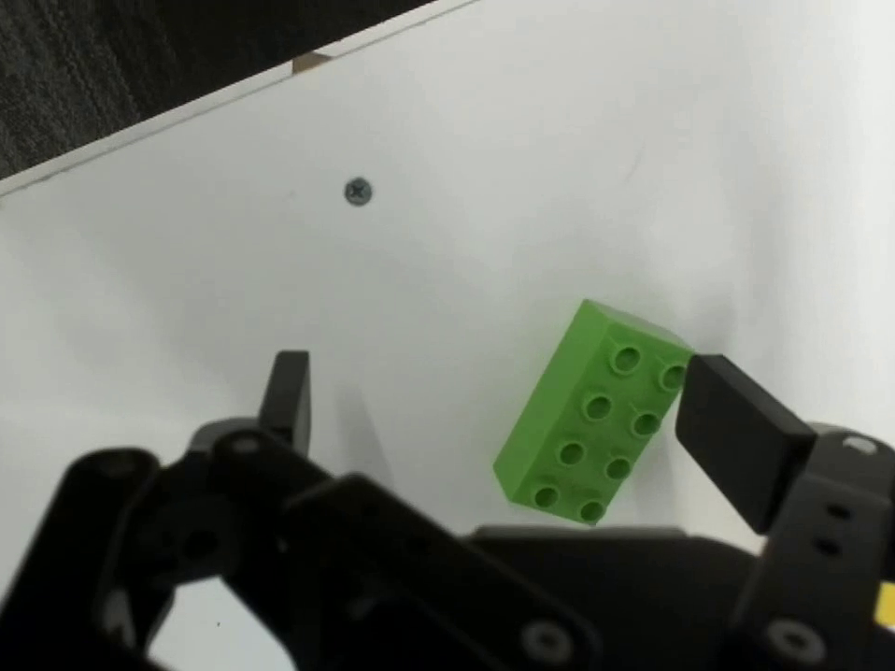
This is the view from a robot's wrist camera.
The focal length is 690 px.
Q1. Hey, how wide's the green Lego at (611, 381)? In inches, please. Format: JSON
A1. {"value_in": 1.4}

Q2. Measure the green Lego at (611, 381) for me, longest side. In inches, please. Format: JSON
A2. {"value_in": 2.6}

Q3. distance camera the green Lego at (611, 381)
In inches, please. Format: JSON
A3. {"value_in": 7.8}

